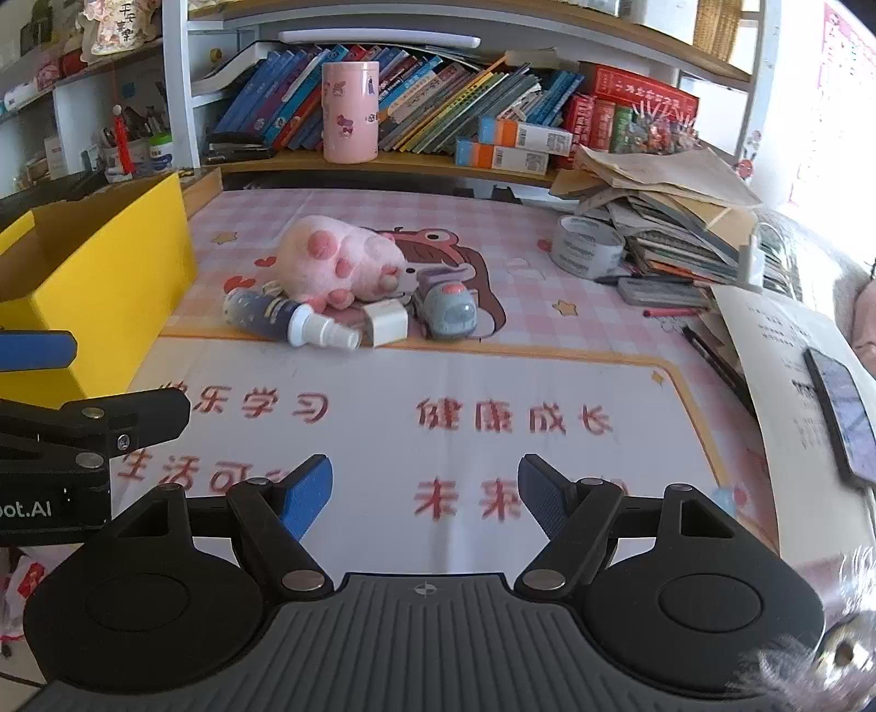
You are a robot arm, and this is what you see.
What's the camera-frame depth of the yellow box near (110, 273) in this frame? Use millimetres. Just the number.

226

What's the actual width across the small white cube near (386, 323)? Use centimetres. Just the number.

3.3

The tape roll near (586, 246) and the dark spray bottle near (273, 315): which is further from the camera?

tape roll

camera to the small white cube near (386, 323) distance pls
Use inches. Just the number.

11.7

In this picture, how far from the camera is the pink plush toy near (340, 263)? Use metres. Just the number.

0.300

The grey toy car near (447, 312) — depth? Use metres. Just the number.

0.299

